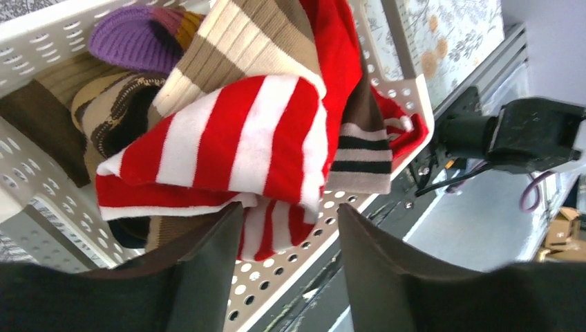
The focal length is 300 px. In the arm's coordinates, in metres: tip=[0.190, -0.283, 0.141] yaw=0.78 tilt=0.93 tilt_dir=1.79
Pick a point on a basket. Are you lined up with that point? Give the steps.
Basket: pixel (43, 37)
Going straight down, the gripper lands at: (290, 206)
Offset right in the picture ≈ -0.094 m
Offset up in the picture ≈ 0.081 m
Picture right, in the arm's axes = (cos(yaw), sin(yaw)) = (cos(0.78), sin(0.78)) = (0.711, 0.703)
Picture up, in the arm's axes = (-sin(yaw), cos(yaw)) = (-0.703, 0.711)
Move = offset right * picture right + offset up * picture up = -0.094 * (0.711, 0.703) + 0.081 * (-0.703, 0.711) = (-0.124, -0.008) m
New position = tip + move = (0.190, -0.283) + (-0.124, -0.008) = (0.066, -0.291) m
Length of the move = sqrt((-0.124)^2 + (-0.008)^2) = 0.124 m
Lined up (within 0.02 m)? 0.124 >= 0.02, so no
